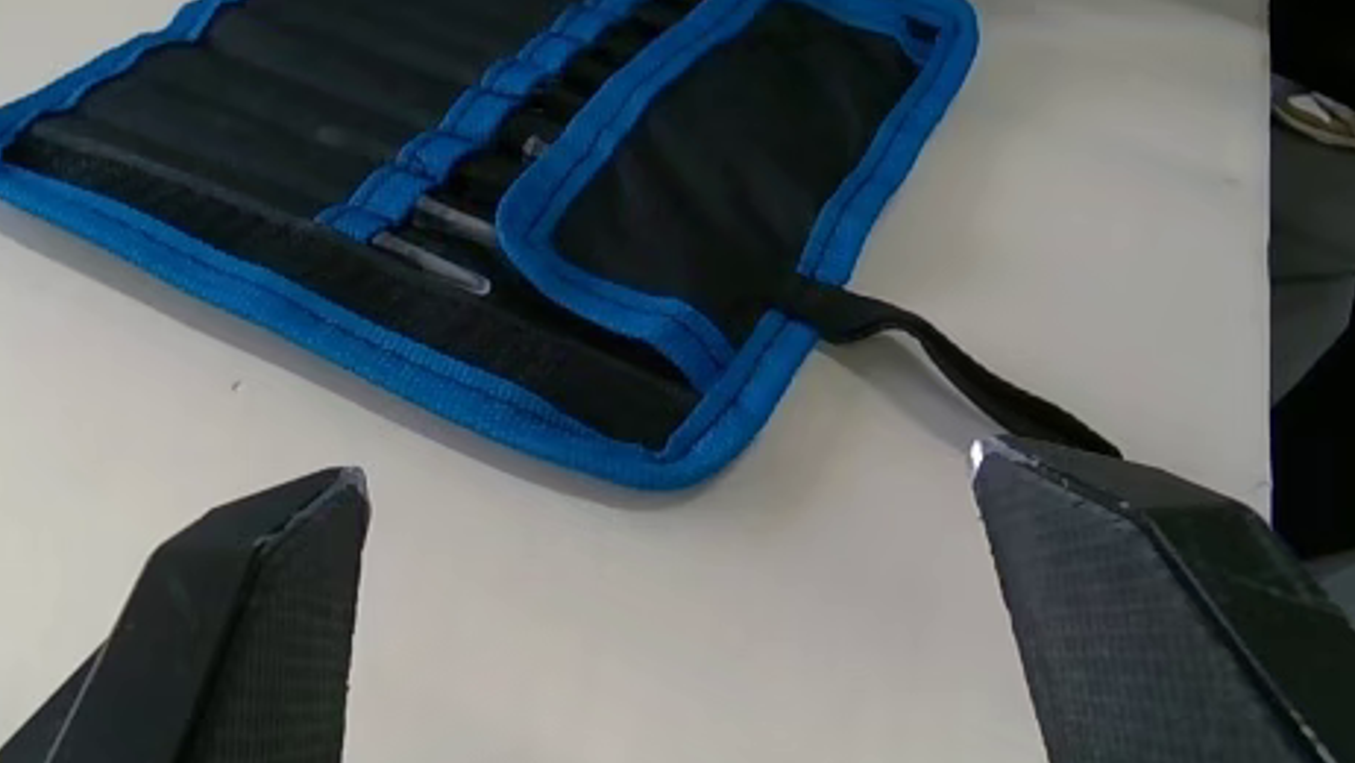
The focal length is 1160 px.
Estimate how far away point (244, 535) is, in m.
0.080
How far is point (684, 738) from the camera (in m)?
0.169
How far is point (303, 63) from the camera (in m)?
0.275
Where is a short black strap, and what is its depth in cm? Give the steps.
Position in the image: (843, 315)
Edges: (787, 285), (1115, 449)
Apparent size = √((1115 - 787)² + (449 - 285)²) = 367 px
Physical size ≈ 6.8 cm
Depth = focal length · physical size / apparent size = 1160 · 6.8 / 367 = 21.5 cm
